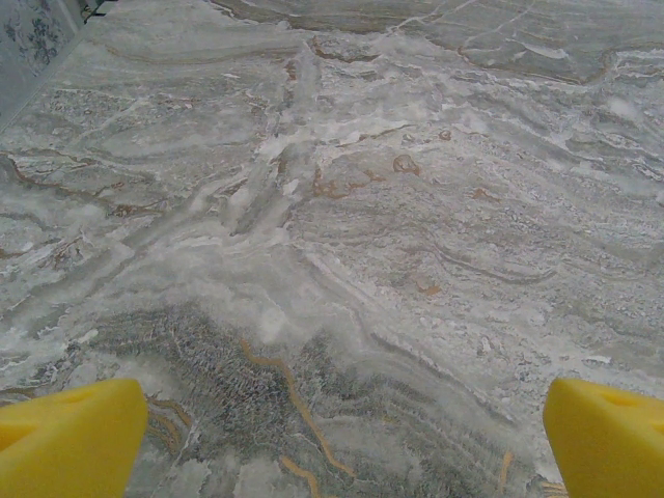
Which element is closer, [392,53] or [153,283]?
[153,283]

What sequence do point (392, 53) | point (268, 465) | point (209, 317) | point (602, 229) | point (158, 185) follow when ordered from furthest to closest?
point (392, 53) → point (158, 185) → point (602, 229) → point (209, 317) → point (268, 465)

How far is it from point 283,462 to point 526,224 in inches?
5.72

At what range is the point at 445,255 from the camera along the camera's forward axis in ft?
0.592

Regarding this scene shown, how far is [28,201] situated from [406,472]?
21.7 centimetres

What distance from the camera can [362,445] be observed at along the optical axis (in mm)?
136

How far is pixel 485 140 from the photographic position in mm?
225

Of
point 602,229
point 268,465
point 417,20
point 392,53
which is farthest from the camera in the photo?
point 417,20

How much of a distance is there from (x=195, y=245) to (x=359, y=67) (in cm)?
16.6

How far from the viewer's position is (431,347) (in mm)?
155

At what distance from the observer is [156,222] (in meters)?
0.195

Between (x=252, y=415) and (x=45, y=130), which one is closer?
(x=252, y=415)

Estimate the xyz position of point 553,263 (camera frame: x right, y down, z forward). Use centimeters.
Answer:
(9.4, 0.6, 17.7)

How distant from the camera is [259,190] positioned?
206mm

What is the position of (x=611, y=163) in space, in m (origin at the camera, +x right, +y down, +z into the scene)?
(0.145, -0.046, 0.213)

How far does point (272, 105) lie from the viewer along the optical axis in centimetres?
24.8

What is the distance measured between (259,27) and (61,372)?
270 millimetres

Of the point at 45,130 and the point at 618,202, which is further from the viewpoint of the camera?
the point at 45,130

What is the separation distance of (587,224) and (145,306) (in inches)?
7.91

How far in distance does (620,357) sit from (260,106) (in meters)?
0.222

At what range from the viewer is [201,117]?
0.795ft

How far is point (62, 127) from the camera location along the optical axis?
9.46 inches

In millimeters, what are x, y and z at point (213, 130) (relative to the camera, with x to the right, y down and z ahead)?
(-72, -69, 235)
